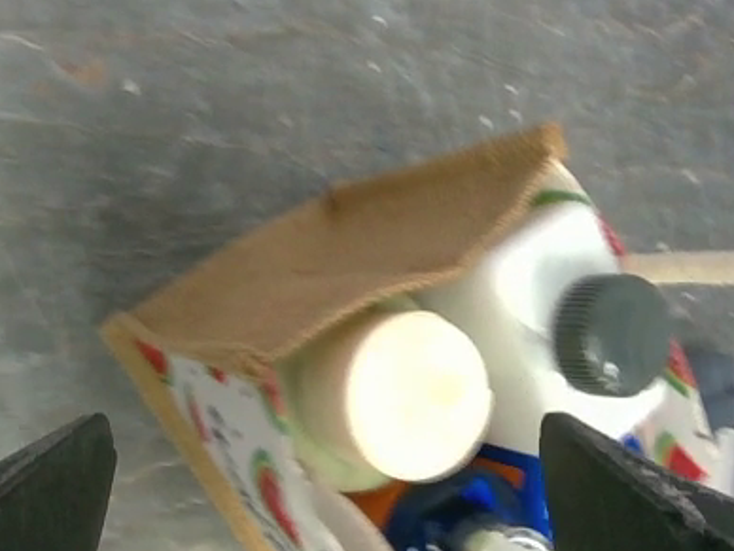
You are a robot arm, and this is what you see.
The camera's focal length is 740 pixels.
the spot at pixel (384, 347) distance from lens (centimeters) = 19.9
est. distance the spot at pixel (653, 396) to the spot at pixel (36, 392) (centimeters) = 23.7
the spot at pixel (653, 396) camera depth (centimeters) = 23.6
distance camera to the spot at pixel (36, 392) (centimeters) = 29.8
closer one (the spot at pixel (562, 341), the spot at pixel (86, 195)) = spot at pixel (562, 341)
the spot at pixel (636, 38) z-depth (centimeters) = 47.1
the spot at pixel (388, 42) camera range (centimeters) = 38.6
